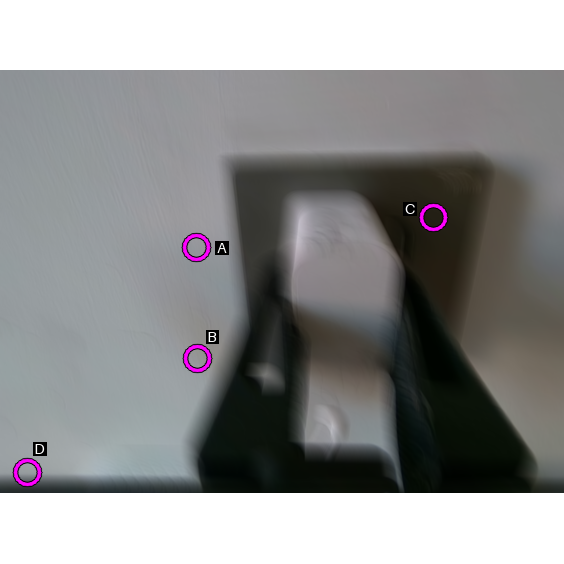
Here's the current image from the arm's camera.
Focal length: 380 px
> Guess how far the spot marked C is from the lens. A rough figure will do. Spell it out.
thirteen centimetres
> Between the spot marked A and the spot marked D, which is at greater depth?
the spot marked D
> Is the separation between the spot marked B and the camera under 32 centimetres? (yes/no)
yes
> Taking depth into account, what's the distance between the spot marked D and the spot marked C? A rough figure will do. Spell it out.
twenty-five centimetres
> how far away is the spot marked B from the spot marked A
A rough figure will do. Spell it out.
five centimetres
